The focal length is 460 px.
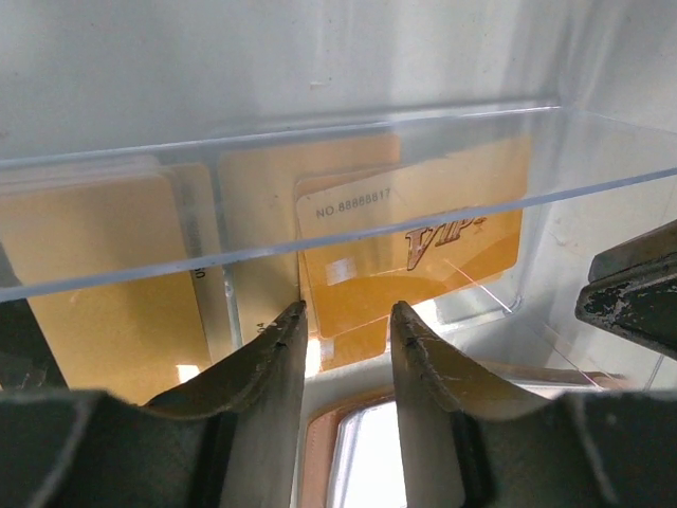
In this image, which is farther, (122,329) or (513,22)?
(513,22)

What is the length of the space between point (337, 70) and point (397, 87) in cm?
1.9

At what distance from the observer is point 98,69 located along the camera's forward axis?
105mm

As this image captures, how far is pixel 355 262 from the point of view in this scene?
0.148m

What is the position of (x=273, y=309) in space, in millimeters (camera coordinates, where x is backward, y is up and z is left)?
(-145, -18, 20)

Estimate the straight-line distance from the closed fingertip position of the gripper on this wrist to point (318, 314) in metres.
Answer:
0.010

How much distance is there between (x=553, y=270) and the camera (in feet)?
0.667

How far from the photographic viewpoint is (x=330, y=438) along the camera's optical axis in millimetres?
190

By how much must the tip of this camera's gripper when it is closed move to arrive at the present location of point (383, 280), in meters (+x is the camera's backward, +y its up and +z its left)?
(-0.006, 0.010, -0.012)

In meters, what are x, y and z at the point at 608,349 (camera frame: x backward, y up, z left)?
(-0.257, -0.055, -0.157)

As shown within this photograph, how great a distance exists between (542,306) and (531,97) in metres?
0.103

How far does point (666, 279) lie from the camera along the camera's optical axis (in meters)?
0.126

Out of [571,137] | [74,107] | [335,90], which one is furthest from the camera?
[571,137]

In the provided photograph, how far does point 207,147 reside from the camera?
12.1 cm

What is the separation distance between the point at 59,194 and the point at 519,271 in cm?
16.9

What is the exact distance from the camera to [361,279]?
15.1cm

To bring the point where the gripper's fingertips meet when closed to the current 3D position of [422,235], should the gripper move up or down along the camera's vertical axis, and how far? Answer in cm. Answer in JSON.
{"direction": "up", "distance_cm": 2.5}

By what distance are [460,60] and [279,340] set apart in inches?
3.86

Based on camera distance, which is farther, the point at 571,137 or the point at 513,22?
the point at 571,137

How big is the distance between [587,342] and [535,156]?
134mm

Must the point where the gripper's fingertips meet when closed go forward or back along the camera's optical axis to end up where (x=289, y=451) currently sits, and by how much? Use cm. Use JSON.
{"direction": "back", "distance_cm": 4.4}

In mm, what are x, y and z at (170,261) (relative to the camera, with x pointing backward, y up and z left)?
(-114, -2, 41)

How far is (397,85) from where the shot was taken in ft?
0.435

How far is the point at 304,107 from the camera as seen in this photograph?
12.6 centimetres

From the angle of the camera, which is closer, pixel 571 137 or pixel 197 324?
pixel 197 324

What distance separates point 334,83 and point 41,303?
0.299ft

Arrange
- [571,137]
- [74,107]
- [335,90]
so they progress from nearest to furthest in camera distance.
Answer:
[74,107]
[335,90]
[571,137]
